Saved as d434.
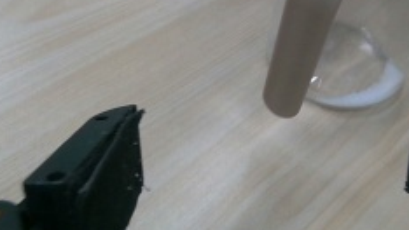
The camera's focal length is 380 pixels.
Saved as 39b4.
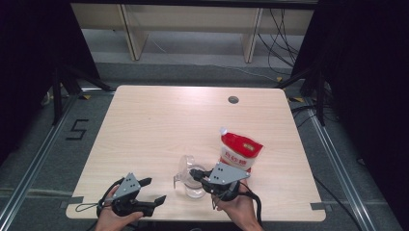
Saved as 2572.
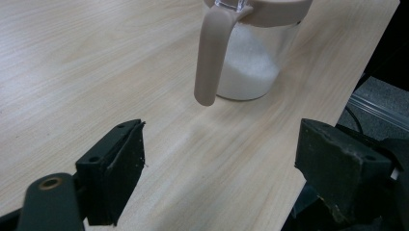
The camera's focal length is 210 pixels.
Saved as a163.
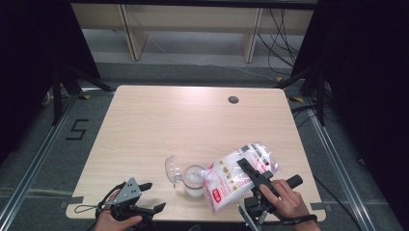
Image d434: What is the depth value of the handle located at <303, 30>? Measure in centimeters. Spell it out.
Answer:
Thirteen centimetres
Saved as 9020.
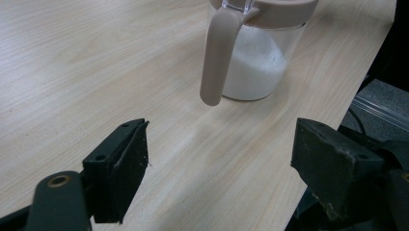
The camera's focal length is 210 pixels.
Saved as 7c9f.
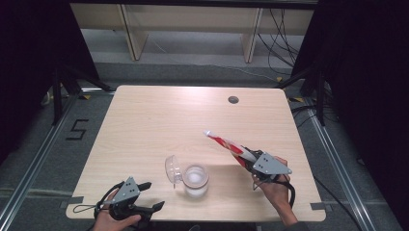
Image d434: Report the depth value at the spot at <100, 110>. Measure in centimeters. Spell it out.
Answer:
Eighteen centimetres
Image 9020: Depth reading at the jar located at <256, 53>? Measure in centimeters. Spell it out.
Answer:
Sixteen centimetres
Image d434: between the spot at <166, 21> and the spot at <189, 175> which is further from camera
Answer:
The spot at <166, 21>
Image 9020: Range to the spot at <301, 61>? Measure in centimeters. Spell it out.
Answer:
Twenty-four centimetres
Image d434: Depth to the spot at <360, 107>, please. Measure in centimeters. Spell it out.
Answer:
Nineteen centimetres
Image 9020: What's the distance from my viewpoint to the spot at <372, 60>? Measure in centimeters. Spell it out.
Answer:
Twenty-six centimetres
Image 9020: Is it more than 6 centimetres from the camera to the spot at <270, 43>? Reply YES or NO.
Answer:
YES
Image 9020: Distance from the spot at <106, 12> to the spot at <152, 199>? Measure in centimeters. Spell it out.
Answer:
Twenty-six centimetres
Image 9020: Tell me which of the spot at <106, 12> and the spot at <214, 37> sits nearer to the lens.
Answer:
The spot at <214, 37>
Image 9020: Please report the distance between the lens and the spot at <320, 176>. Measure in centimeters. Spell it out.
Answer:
Eight centimetres
